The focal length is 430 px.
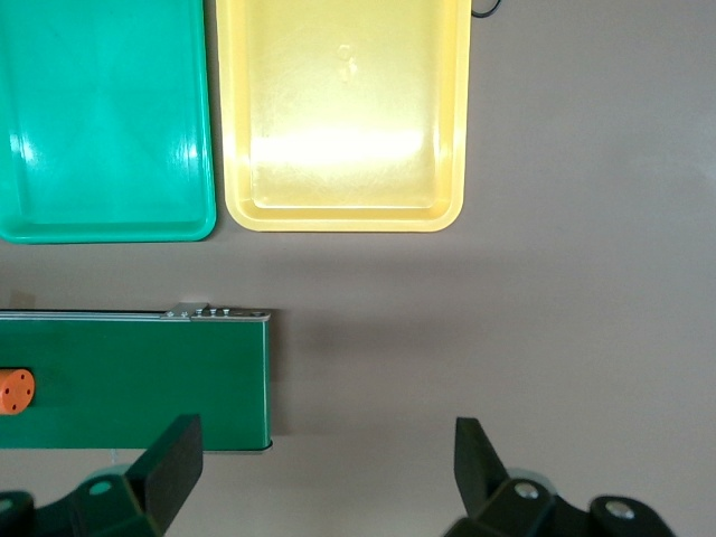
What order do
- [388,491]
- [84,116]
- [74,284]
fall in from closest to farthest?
[84,116]
[74,284]
[388,491]

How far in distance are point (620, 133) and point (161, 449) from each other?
1.853 ft

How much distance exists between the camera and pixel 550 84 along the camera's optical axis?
19.35 inches

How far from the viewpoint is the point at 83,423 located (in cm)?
47.1

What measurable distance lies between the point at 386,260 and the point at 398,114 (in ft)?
0.552

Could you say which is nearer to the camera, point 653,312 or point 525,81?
point 525,81

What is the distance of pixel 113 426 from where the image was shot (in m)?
0.473

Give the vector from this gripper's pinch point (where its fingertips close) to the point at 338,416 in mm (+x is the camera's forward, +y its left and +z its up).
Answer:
(388, 18, -127)

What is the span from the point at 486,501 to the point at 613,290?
509 millimetres

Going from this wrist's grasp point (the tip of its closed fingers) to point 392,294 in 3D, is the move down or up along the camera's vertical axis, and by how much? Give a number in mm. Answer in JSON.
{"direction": "up", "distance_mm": 30}

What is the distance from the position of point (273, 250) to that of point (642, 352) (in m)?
0.483

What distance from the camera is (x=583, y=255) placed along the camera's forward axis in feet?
1.725

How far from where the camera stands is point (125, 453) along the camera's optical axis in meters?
0.552

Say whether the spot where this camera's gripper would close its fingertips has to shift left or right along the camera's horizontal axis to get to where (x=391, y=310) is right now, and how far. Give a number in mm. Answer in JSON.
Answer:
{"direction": "right", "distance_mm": 48}

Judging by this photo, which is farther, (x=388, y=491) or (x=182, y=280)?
(x=388, y=491)

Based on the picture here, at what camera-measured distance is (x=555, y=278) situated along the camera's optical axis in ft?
1.737

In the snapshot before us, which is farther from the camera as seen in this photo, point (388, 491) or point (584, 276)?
point (388, 491)

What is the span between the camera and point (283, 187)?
50.6cm

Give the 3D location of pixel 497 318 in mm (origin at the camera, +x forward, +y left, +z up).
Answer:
(536, -169, -59)

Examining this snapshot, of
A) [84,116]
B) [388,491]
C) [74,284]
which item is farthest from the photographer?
[388,491]

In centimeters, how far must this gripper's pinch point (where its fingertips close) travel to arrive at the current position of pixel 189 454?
5.1

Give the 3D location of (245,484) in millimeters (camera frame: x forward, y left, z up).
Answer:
(565, 151, -282)

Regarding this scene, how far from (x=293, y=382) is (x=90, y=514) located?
0.456 metres

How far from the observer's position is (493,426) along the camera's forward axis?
1.836 ft

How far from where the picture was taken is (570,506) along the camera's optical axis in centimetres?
10.5

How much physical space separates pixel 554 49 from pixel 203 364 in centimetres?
52.5

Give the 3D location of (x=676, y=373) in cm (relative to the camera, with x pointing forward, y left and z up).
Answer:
(55.4, -40.8, -13.3)
